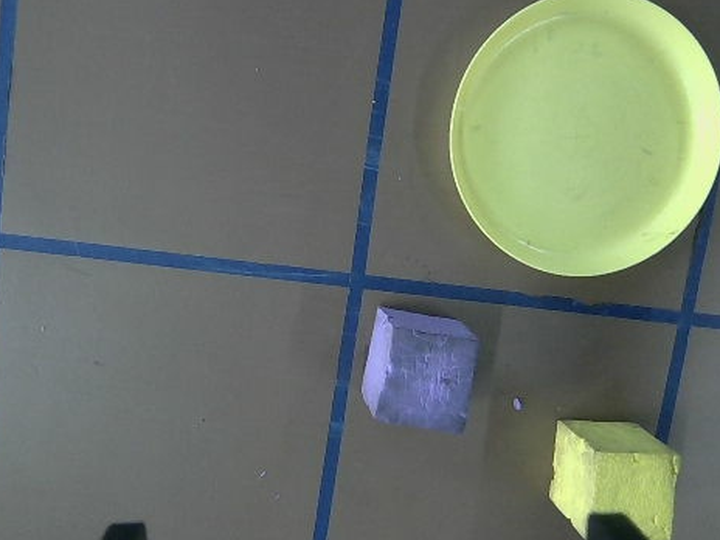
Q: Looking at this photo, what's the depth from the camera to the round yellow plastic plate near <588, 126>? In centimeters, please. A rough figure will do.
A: 49
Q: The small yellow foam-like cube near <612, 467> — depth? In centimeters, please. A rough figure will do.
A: 46
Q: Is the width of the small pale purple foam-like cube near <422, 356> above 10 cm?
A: no
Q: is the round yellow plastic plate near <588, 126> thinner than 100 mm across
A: no
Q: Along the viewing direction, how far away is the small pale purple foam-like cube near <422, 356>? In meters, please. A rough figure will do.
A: 0.44
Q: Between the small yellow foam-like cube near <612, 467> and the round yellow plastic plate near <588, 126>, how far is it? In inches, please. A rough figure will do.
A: 9
